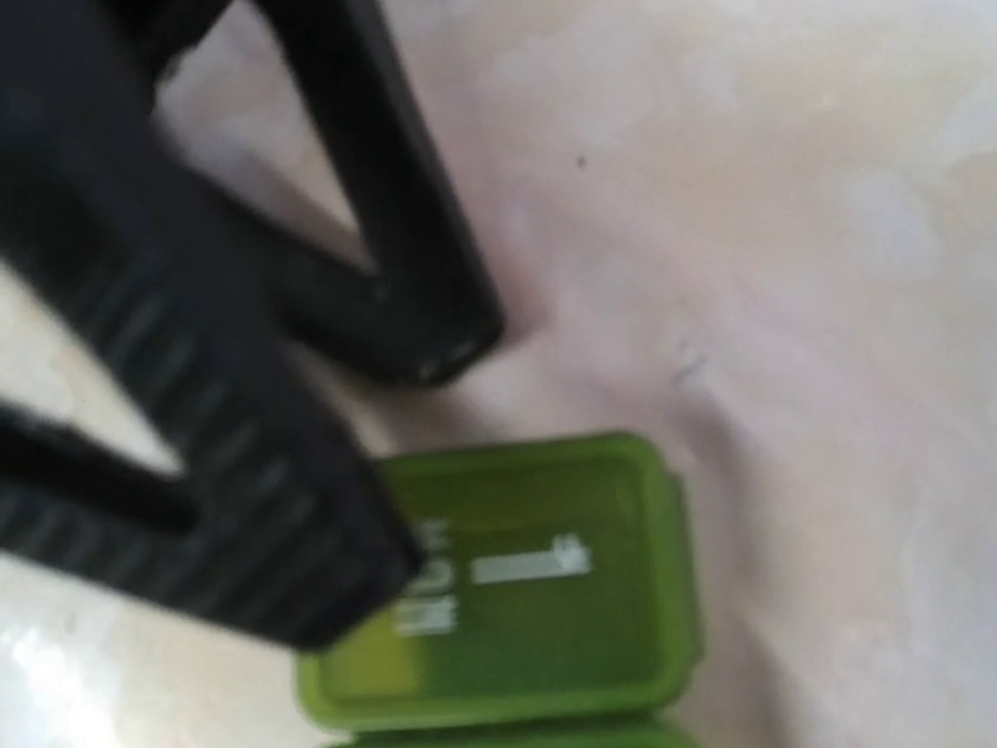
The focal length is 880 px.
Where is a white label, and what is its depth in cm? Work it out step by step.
Position in the image: (566, 558)
Edge pixels: (472, 566), (589, 553)
Size in pixels = √((589 − 472)² + (566 − 553)²) = 118 px
Actual size ≈ 1.2 cm
Depth = focal length × actual size ÷ size in pixels = 880 × 1.2 ÷ 118 = 8.9 cm
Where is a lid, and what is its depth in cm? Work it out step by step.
Position in the image: (547, 608)
Edge pixels: (478, 451), (505, 720)
Size in pixels = √((505 − 478)² + (720 − 451)²) = 270 px
Actual size ≈ 2.7 cm
Depth = focal length × actual size ÷ size in pixels = 880 × 2.7 ÷ 270 = 8.8 cm
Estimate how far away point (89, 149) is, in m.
0.048
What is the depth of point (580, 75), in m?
0.136
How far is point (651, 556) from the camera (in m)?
0.085
